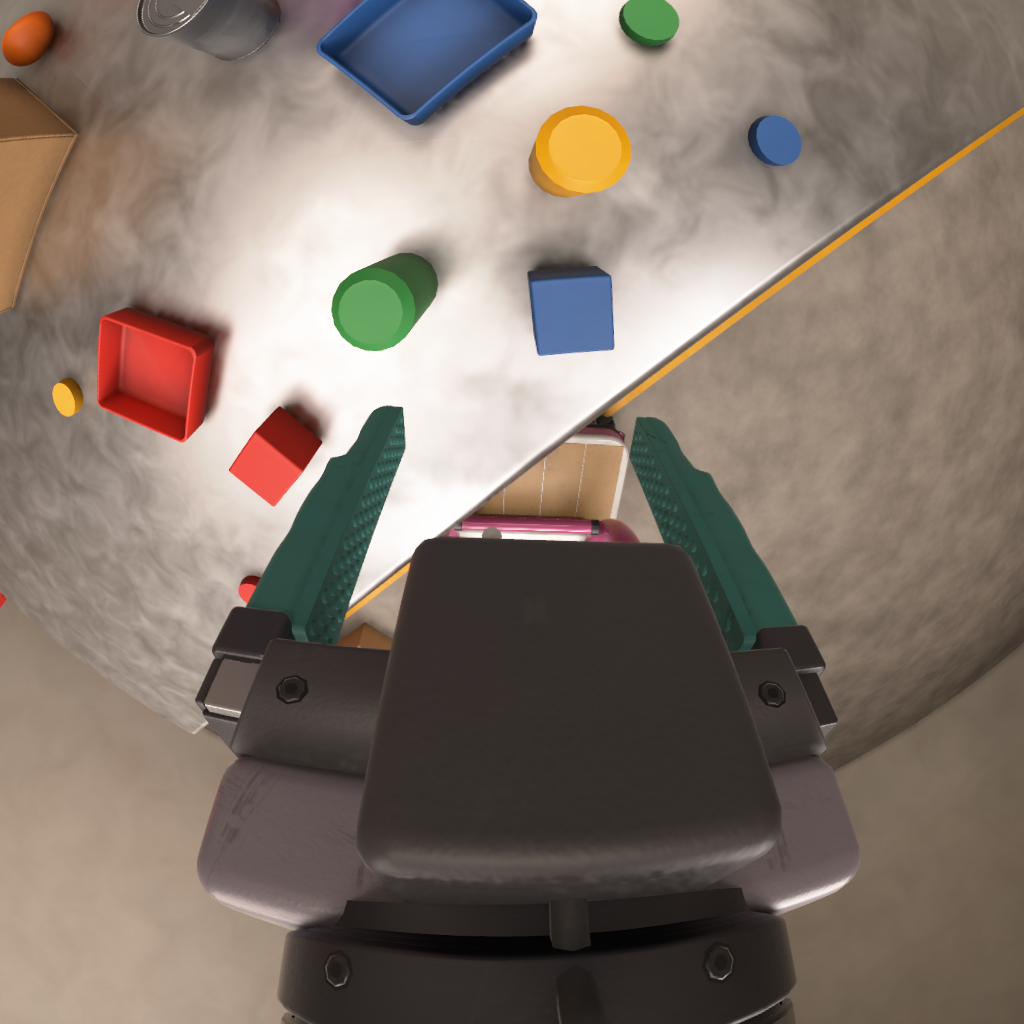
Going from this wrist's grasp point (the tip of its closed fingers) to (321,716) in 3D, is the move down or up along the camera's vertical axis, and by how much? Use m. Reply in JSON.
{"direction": "down", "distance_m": 0.055}

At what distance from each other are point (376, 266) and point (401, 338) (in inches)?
1.70

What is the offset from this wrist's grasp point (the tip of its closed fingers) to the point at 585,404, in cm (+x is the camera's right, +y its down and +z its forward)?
(5.5, -5.6, 19.9)

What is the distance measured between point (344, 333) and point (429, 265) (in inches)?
3.79

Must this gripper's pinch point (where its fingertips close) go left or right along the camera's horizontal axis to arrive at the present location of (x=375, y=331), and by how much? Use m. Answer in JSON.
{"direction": "left", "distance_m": 0.076}

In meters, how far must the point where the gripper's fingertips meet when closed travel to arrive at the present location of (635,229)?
0.221

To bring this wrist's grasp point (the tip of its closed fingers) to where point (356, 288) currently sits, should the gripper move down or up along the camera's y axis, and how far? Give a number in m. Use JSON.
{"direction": "up", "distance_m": 0.089}

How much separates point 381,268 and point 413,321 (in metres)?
0.034

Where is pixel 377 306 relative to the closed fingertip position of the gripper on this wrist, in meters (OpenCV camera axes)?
(-0.074, -0.080, 0.063)

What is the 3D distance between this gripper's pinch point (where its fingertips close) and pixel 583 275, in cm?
15.6

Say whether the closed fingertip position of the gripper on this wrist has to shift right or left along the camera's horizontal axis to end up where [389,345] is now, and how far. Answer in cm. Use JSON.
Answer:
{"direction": "left", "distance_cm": 7.0}

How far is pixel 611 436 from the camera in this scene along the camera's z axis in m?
1.090

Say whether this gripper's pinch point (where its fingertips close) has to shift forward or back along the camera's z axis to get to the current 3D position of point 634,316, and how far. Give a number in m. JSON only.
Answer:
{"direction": "forward", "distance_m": 0.157}

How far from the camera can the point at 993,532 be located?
1531 mm

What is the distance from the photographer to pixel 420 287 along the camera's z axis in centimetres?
25.2

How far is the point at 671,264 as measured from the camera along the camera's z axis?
29.8 centimetres

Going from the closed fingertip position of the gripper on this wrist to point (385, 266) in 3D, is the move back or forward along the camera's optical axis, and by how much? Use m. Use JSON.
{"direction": "forward", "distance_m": 0.064}

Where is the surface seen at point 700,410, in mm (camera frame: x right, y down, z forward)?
(523, -281, 1238)

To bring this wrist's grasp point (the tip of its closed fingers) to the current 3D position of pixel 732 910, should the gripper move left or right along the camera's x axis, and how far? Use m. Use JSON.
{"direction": "right", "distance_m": 0.020}

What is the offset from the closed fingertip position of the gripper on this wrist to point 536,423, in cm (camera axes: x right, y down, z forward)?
(1.7, -4.2, 20.9)
